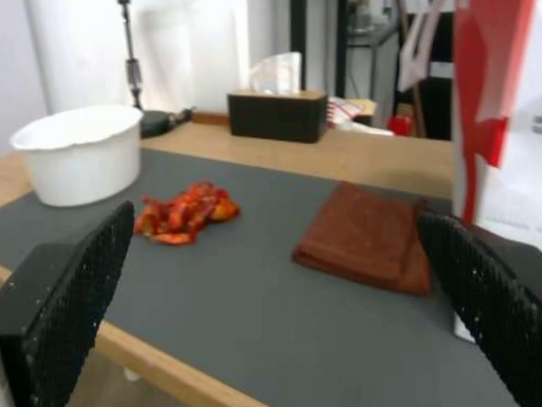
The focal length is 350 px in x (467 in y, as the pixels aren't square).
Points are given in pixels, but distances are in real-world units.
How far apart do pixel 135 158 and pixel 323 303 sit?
44.3cm

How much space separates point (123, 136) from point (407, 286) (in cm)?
49.2

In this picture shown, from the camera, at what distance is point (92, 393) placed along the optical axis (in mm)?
1271

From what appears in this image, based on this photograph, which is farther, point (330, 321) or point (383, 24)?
point (383, 24)

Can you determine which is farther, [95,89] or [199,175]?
[95,89]

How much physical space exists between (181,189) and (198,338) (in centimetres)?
32.4

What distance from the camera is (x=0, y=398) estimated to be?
57 mm

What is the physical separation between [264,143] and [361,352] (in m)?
0.549

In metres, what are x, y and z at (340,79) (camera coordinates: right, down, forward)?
(0.274, -0.371, 1.423)

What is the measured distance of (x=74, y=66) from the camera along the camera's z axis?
1208 mm

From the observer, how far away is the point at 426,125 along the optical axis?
2629 millimetres

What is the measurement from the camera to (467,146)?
13.91 inches

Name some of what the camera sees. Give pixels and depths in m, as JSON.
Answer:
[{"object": "takeout bag", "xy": [531, 82], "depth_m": 0.275}, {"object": "white container", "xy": [79, 151], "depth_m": 0.560}, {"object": "rust-brown towel", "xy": [365, 236], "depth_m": 0.465}]

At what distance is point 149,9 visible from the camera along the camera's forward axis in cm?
100.9

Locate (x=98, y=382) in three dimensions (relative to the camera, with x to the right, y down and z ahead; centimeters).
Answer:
(-66.8, 52.2, 130.6)

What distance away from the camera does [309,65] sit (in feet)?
3.785

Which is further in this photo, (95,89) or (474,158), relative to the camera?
(95,89)

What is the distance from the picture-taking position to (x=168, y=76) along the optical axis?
105.3 centimetres
